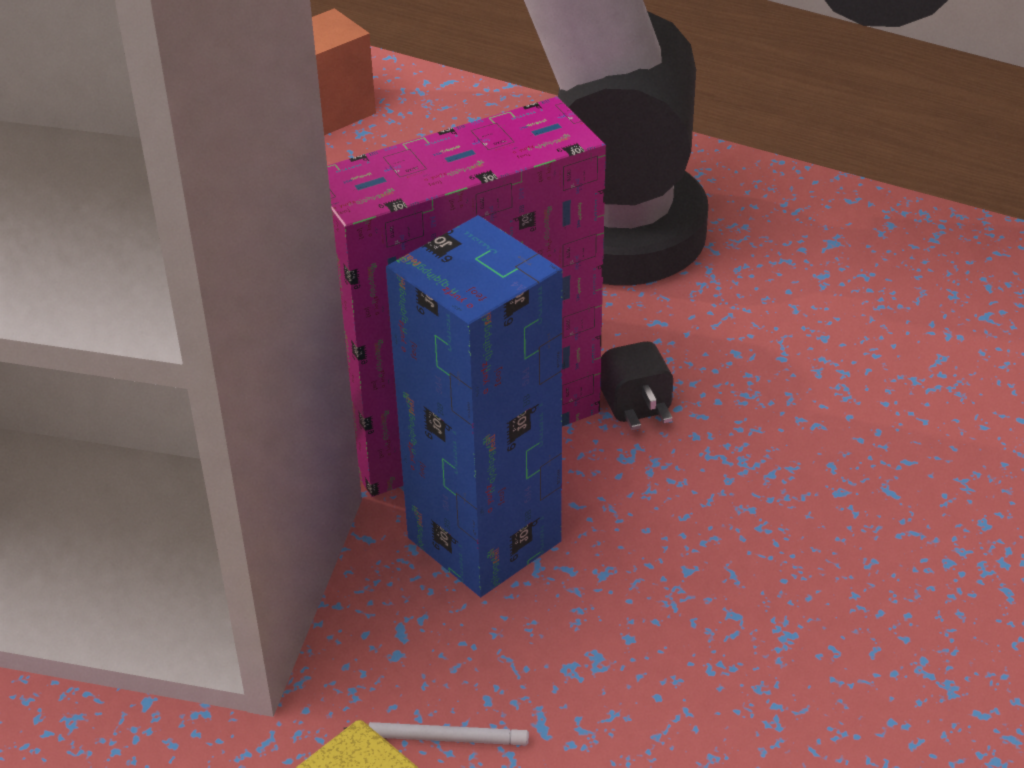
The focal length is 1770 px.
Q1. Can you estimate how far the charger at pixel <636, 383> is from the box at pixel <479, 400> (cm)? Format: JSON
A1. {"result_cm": 21.9}

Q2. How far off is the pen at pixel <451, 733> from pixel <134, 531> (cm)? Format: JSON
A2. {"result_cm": 25.0}

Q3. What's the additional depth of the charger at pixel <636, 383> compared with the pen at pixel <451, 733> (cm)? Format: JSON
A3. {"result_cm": 17.6}

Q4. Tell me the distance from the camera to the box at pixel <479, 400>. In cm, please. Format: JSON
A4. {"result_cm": 96.7}

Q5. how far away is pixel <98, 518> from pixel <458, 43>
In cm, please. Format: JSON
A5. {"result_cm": 231.3}

